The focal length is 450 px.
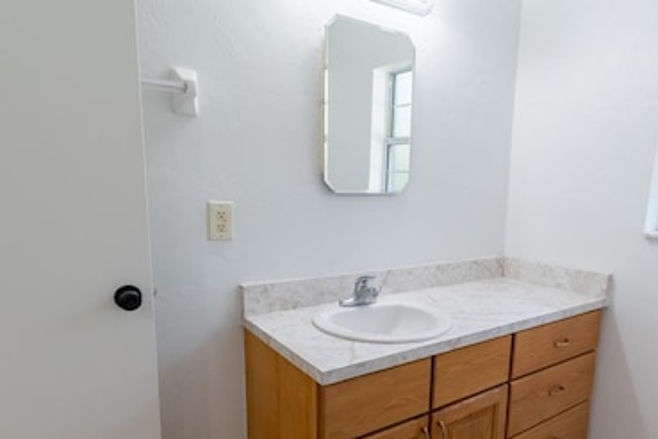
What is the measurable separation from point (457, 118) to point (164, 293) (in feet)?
4.42

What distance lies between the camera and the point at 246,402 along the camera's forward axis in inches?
62.6

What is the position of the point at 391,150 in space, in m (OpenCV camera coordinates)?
(0.26, -0.26, 1.78)

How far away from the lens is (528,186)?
205 centimetres

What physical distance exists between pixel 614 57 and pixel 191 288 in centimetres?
179

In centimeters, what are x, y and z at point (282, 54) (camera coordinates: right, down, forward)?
(-14, -53, 157)

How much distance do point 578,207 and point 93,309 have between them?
180 cm

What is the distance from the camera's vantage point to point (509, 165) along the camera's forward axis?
2137 mm

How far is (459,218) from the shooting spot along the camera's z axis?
2.00 m

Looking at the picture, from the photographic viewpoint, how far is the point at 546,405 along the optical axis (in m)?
1.61

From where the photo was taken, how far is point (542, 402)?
1594 mm

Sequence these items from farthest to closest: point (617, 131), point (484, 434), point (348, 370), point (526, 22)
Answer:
point (526, 22), point (617, 131), point (484, 434), point (348, 370)

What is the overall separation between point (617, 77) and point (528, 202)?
2.01 feet

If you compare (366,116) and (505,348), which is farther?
(366,116)

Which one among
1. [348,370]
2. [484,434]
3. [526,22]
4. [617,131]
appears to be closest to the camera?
[348,370]

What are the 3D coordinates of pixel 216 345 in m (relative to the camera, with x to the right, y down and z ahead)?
(-0.36, 0.43, 1.54)

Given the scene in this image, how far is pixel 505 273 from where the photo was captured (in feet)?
7.00

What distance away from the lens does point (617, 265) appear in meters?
1.71

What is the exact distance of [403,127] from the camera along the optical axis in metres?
1.80

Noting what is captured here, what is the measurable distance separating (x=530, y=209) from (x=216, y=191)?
1405mm

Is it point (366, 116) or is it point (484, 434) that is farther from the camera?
point (366, 116)

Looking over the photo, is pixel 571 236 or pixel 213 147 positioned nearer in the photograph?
pixel 213 147

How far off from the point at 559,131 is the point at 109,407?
1.95 metres
